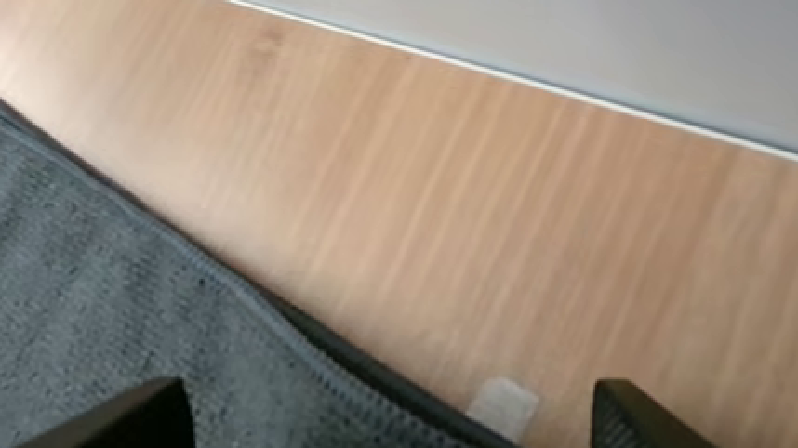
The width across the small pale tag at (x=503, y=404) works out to 1.1 centimetres.
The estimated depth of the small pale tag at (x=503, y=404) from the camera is 12.9 centimetres.
